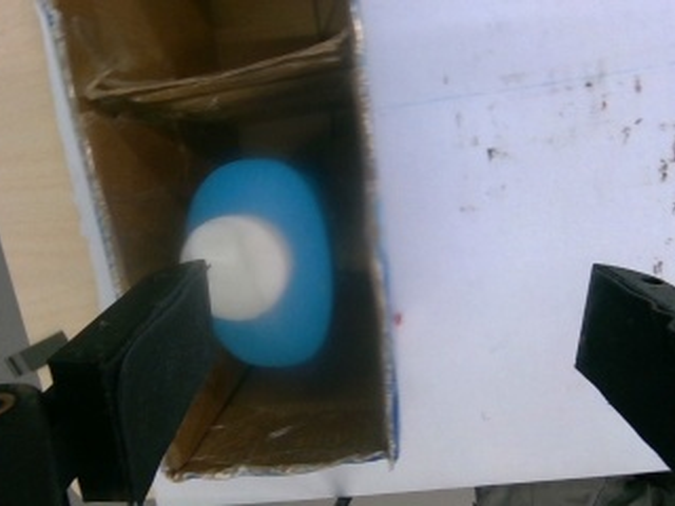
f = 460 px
- Depth to the blue bottle, please.
- 13.8 cm.
- the depth at the spot at (247,374)?
- 28.2 cm.
- how far away is the spot at (66,142) from the camera in this shot
- 34.6 cm.
